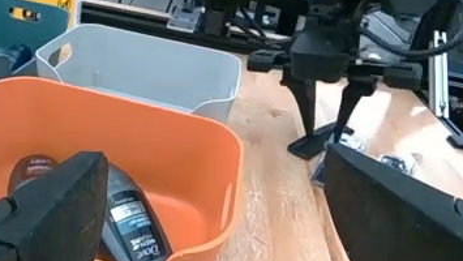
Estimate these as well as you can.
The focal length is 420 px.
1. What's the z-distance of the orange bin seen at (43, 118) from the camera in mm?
355 millimetres
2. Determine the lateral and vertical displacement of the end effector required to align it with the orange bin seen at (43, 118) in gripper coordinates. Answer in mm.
left: 122 millimetres, then down: 92 millimetres
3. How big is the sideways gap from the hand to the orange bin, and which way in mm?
left: 122 millimetres
